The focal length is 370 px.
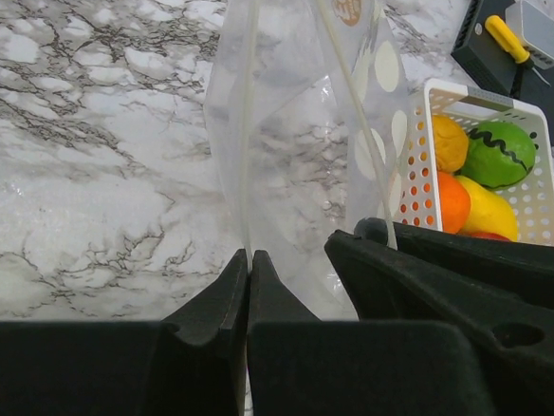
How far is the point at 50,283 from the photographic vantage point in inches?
9.95

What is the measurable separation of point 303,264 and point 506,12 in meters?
0.502

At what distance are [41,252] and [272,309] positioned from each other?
0.233 m

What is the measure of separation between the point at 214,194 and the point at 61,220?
119 mm

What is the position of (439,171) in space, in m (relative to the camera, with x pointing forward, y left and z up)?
(0.381, -0.166, 0.037)

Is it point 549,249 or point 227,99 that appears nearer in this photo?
point 549,249

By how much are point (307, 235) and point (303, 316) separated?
26.7 cm

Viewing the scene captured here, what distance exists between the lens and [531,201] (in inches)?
17.86

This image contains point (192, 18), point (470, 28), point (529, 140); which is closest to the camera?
point (192, 18)

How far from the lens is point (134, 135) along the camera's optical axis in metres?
0.294

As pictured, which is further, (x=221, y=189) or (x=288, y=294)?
(x=221, y=189)

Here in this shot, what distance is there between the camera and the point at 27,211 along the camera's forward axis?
0.252 meters

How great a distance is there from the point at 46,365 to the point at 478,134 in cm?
48.0

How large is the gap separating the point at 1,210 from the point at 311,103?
0.908 feet

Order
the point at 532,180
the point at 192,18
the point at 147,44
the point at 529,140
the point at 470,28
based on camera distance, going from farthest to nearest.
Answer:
the point at 470,28 → the point at 532,180 → the point at 529,140 → the point at 192,18 → the point at 147,44

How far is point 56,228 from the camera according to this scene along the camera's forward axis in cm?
25.9

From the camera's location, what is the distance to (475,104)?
0.394 m

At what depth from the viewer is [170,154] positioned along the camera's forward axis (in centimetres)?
30.6

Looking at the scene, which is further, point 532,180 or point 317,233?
point 532,180

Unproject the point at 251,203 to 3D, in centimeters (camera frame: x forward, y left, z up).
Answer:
(33.8, 2.3, 0.4)

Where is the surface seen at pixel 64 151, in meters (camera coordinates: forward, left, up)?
(0.268, 0.156, 0.041)

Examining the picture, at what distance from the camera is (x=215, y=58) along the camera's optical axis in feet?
1.112

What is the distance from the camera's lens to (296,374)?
30 millimetres
